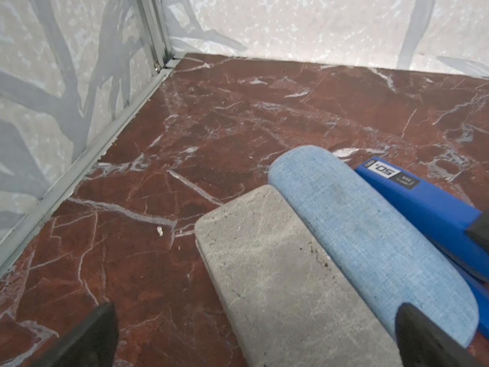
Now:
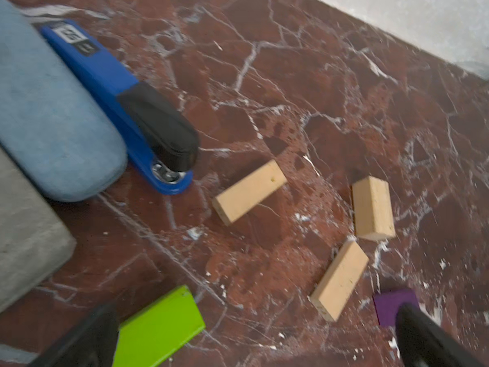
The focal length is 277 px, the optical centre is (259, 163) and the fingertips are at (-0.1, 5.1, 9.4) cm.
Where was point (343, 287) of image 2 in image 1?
out of view
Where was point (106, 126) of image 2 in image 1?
[449, 268]
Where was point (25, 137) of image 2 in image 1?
[377, 279]
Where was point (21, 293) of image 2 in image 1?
out of view
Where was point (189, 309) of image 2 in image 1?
out of view
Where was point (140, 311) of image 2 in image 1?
out of view
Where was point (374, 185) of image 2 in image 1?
out of view
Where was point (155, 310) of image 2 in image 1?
out of view
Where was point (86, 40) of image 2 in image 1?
[400, 173]
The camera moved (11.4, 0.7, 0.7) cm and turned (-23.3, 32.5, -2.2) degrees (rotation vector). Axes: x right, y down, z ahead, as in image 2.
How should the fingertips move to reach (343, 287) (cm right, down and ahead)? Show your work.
In image 1: out of view, so can't triangulate
Depth ≈ 26.5 cm
Right of the camera ≈ 8.1 cm
Down from the camera ≈ 11.2 cm
Offset = (right, down, depth) - fingertips = (8.1, 11.2, 26.5) - (-0.1, 5.1, 9.4) = (8.2, 6.1, 17.1) cm
Between the fingers? no
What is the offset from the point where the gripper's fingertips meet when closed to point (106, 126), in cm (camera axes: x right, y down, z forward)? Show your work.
In image 1: (449, 268)
Lens distortion: small
Corrected for the turn = (449, 268) rotated by (23.3, -32.5, 2.2) degrees = (261, 144)
Shift in x = 261 - 106 = 155 px
Pixels from centre = 261 - 259 = 2 px
Depth = (focal length × move right - pixels from centre × move ahead) / shift = (277 × 11.4 - 2 × 0.7) / 155 = (3157.8 - 1.4) / 155 = 3156.4 / 155 = 20.4 cm
Right of the camera ≈ -11.3 cm
Down from the camera ≈ -2.5 cm
Offset = (right, down, depth) - fingertips = (-11.3, -2.5, 20.4) - (-0.1, 5.1, 9.4) = (-11.2, -7.6, 11.0) cm
Between the fingers? no
